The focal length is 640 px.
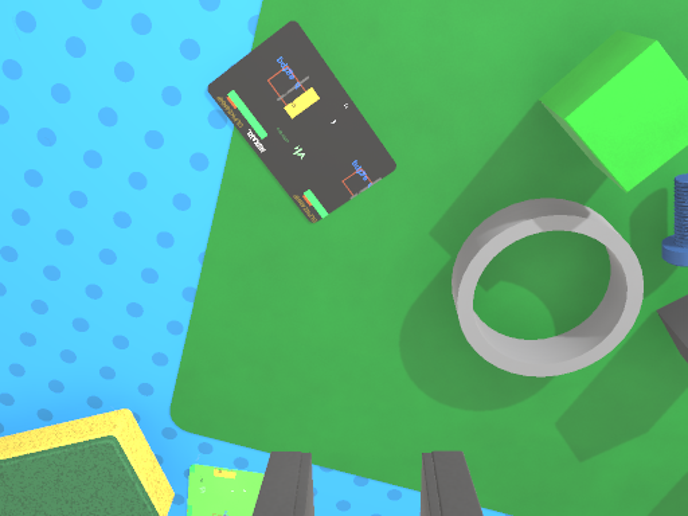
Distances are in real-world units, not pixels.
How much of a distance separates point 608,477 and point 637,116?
0.241 m

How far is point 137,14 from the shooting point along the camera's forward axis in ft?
0.969

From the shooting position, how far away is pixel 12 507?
1.264 ft

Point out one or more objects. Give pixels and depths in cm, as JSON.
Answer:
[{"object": "cube", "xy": [624, 108], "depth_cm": 26.1}, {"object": "sponge", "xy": [82, 470], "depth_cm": 37.1}, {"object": "card", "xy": [301, 122], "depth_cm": 31.2}]

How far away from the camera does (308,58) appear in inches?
11.79

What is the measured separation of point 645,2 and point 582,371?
196mm

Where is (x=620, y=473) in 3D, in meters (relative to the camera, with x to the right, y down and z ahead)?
(0.171, 0.133, 0.397)

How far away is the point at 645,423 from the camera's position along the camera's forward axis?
380 mm

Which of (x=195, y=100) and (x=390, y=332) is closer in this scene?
(x=195, y=100)

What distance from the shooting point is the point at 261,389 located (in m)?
0.380

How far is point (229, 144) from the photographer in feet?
1.048

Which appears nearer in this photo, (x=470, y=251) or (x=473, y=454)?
(x=470, y=251)

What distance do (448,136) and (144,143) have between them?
0.495 ft

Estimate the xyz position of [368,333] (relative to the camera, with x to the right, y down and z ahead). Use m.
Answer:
(0.014, 0.043, 0.361)

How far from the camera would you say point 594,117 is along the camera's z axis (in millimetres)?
263

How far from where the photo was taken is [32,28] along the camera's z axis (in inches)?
11.80

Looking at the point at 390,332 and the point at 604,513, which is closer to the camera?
the point at 390,332

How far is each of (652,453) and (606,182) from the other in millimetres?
180
